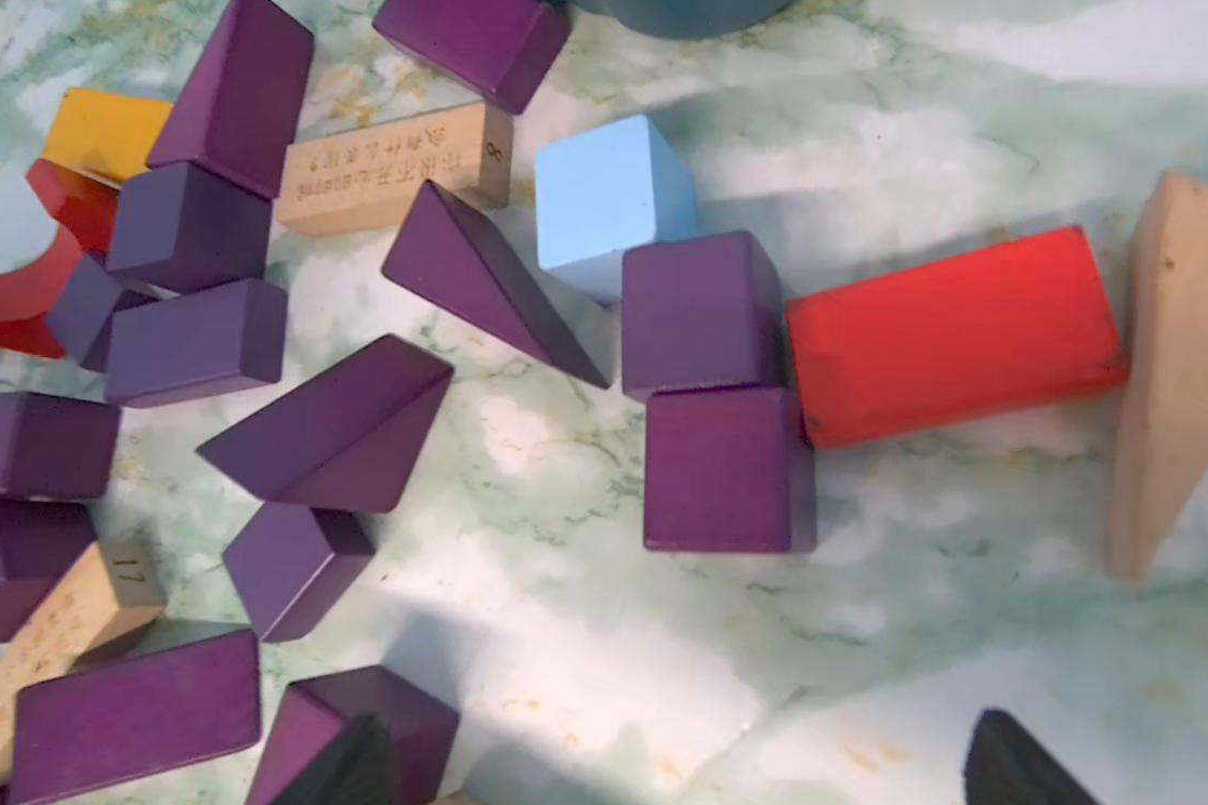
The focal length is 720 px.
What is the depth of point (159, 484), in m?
0.230
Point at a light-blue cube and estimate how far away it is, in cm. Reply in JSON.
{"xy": [615, 199], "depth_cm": 16.3}
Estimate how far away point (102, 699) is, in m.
0.195
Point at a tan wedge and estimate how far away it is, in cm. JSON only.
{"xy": [1199, 344], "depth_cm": 11.8}
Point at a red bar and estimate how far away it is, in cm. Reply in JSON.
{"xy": [953, 333], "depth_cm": 14.6}
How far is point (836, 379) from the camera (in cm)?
15.2
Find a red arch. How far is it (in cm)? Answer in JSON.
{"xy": [21, 312], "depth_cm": 25.0}
